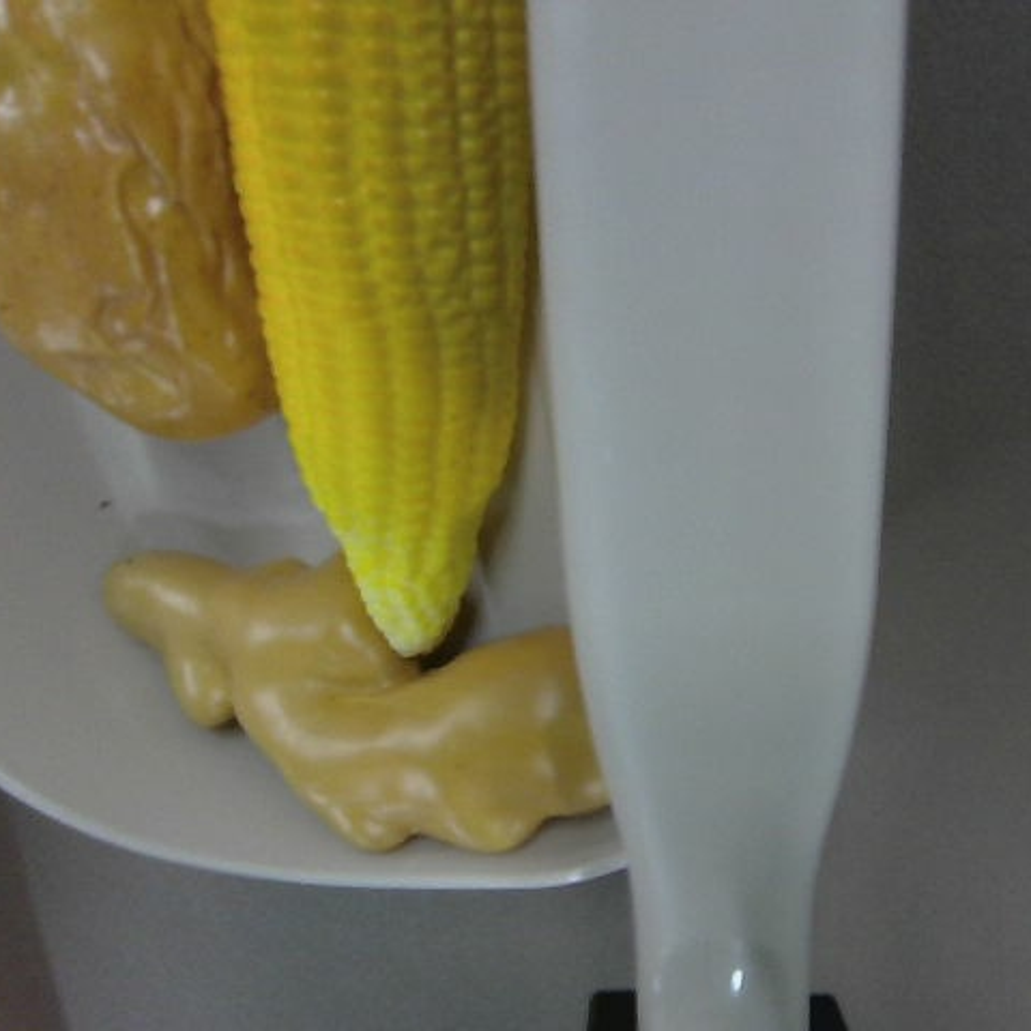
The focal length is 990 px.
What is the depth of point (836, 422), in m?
0.101
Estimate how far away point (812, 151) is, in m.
0.093
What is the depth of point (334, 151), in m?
0.146
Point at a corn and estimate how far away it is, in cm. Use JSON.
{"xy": [376, 112], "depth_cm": 14.4}
